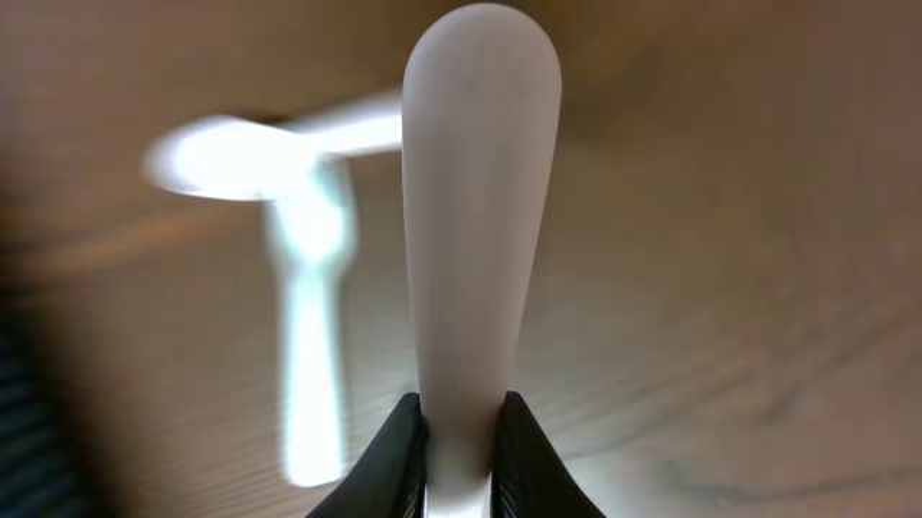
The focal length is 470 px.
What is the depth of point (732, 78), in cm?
19.1
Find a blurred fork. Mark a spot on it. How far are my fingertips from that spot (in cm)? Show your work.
Where the fingertips would meet: pixel (455, 428), depth ≈ 9.5 cm
Blurred fork: pixel (310, 331), depth ≈ 22.0 cm
Forward = object depth − fingertip depth = 22.0 − 9.5 = 12.5 cm
Right of the fingertips ≈ -6.9 cm
Down from the fingertips ≈ 0.0 cm
Straight-line distance = √(forward² + right² + down²) = √(12.5² + (-6.9)² + 0.0²) = 14.3 cm
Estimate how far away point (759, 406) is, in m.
0.21
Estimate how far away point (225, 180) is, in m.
0.21
